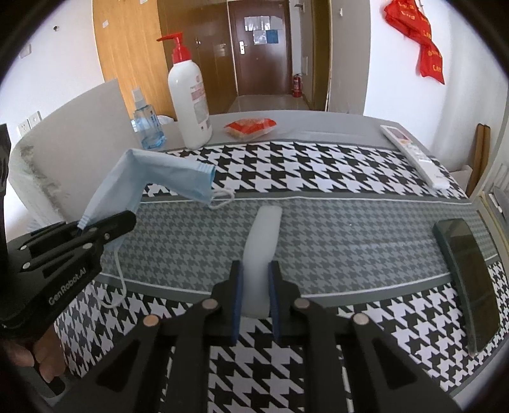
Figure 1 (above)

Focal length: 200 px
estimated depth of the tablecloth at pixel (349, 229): 17.0 centimetres
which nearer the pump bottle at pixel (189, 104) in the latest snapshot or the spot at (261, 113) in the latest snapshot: the pump bottle at pixel (189, 104) in the latest snapshot
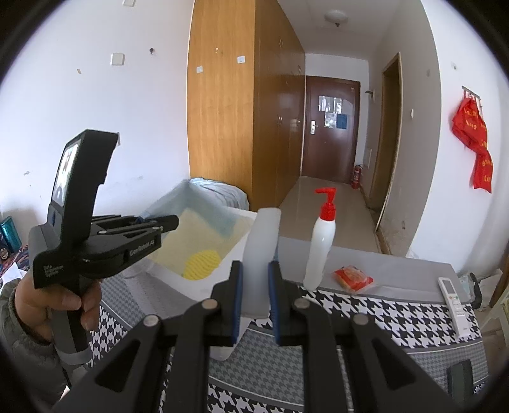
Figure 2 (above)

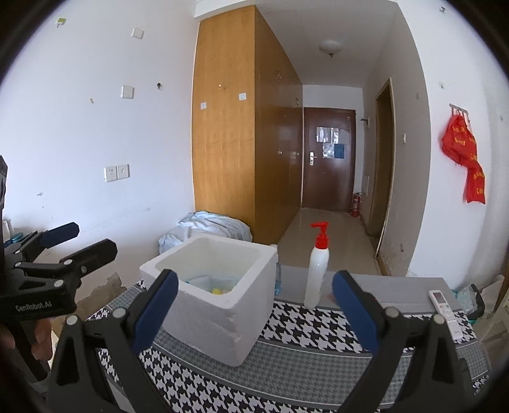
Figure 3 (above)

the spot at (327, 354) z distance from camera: 27.2 centimetres
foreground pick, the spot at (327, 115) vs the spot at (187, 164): the spot at (187, 164)
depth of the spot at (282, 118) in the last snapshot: 203.6 centimetres
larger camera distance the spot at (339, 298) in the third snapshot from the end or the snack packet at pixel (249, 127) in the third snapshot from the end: the snack packet at pixel (249, 127) in the third snapshot from the end
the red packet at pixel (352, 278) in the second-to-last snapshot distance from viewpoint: 34.8 centimetres
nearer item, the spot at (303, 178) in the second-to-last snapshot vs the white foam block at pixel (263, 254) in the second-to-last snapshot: the white foam block at pixel (263, 254) in the second-to-last snapshot
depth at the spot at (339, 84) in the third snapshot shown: 287.7 centimetres
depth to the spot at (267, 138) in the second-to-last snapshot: 159.4 centimetres
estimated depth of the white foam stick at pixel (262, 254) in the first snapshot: 13.4 centimetres
